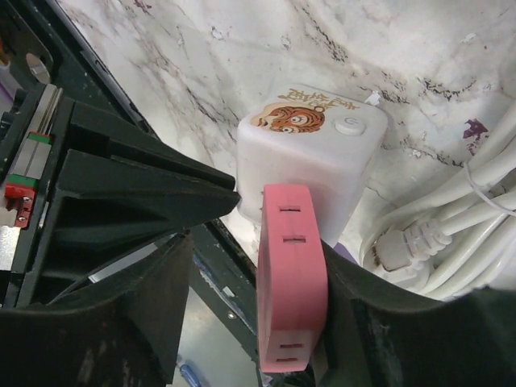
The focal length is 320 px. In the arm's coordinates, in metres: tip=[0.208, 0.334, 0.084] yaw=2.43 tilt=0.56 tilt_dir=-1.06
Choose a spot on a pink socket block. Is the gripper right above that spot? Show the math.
Pink socket block: pixel (293, 278)
Spot straight below the gripper: (261, 220)
Gap right in the image ≈ 0.037 m
Gap up in the image ≈ 0.031 m, after correcting for the viewing angle (in raw pixels, the point is below the landing spot)
Image right, in the arm's axes = (cos(yaw), sin(yaw)) = (cos(2.43), sin(2.43)) = (-0.757, 0.653)
Image up, in the arm's axes = (-sin(yaw), cos(yaw)) = (-0.653, -0.757)
Move = gap right × image right + gap up × image up = 0.037 × (-0.757, 0.653) + 0.031 × (-0.653, -0.757) = (-0.048, 0.001) m
New position = tip + move = (0.208, 0.334) + (-0.048, 0.001) = (0.160, 0.335) m
Distance to move = √((-0.048)² + 0.001²) = 0.048 m
Lined up (within 0.02 m)? 0.048 ≥ 0.02, so no
